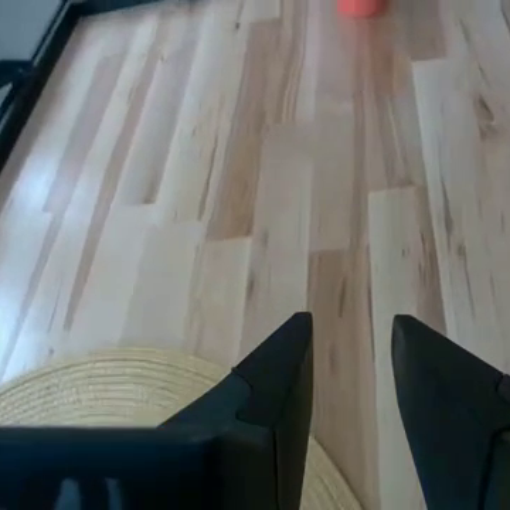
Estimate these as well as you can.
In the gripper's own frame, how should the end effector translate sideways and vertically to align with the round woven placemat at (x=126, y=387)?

Move 5.4 inches to the left and 5.0 inches down.

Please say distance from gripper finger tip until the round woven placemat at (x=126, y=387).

Around 9.6 inches, I'd say.

